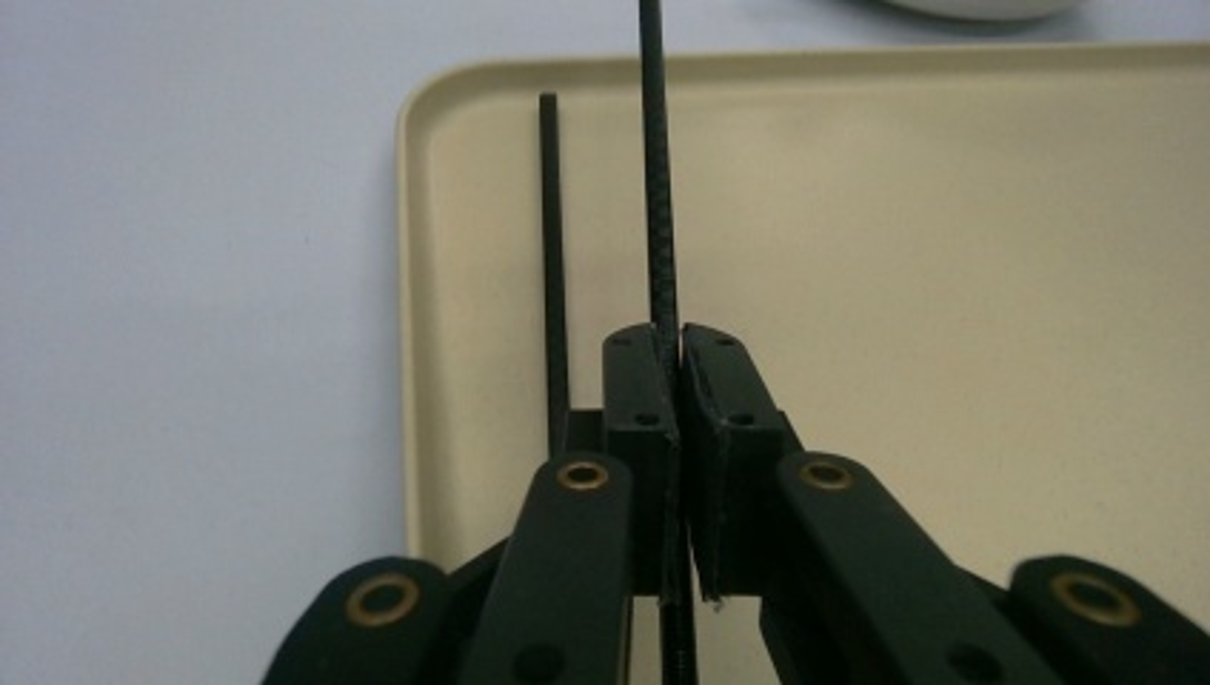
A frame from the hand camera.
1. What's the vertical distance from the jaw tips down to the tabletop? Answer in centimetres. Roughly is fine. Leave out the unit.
3
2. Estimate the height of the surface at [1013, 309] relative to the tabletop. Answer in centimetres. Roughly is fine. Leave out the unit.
0
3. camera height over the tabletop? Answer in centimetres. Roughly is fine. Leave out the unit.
13
